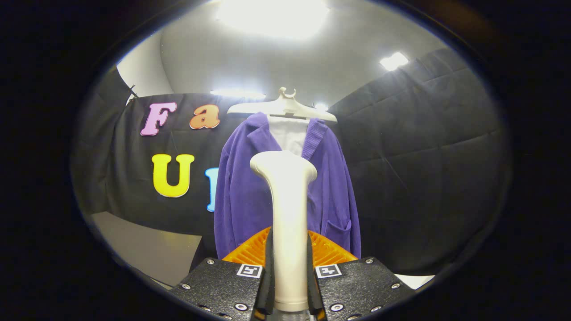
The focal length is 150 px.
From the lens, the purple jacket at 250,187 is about 33 cm away.
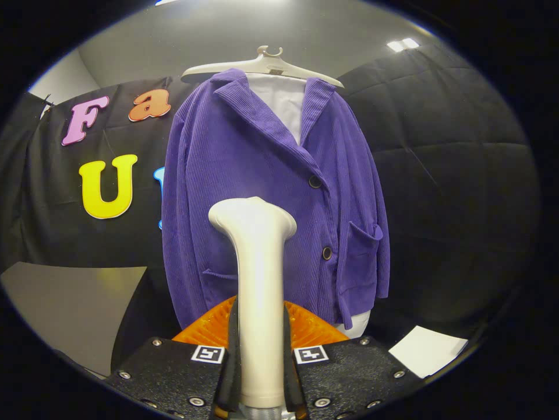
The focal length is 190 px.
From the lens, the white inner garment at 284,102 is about 30 cm away.
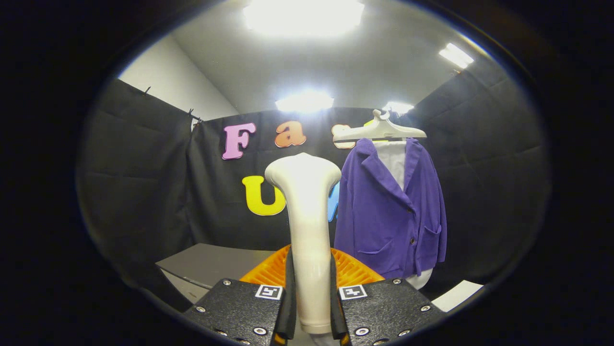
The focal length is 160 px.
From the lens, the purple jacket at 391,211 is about 44 cm away.
